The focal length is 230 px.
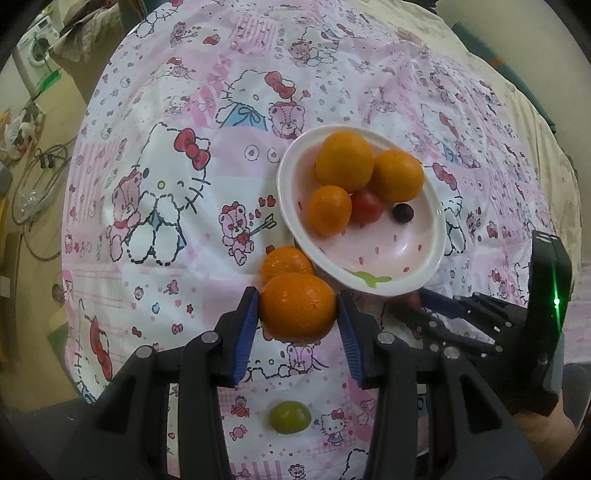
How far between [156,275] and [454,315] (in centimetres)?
26.0

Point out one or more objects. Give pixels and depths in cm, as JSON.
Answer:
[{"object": "red tomato", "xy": [365, 206], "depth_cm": 20.7}, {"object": "white plate", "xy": [388, 251], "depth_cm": 22.4}, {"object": "green grape", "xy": [289, 416], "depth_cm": 13.0}, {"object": "small mandarin", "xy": [330, 210], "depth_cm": 18.4}, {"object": "orange mandarin", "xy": [297, 308], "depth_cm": 10.4}, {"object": "pink cartoon-print cloth", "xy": [166, 184], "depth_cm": 16.9}]

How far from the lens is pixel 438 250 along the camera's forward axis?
0.213 metres

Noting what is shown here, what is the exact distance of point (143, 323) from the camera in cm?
13.6

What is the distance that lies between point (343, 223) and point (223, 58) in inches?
11.72

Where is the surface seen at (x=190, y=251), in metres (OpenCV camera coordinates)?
(-0.084, 0.012, 0.166)

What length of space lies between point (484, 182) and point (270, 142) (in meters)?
0.362

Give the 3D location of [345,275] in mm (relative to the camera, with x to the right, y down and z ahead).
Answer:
(39, 31, 179)

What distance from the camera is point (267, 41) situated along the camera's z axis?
29.0 cm

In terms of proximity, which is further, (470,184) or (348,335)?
(470,184)

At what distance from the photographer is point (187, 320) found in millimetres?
151

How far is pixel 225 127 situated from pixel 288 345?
217 millimetres

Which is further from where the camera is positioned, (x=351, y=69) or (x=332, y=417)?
(x=351, y=69)

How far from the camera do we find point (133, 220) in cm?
15.6

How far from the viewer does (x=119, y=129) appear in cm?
18.7

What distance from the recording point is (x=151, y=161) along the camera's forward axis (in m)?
0.166

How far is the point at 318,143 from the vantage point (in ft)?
0.746

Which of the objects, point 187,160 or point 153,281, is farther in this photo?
point 187,160
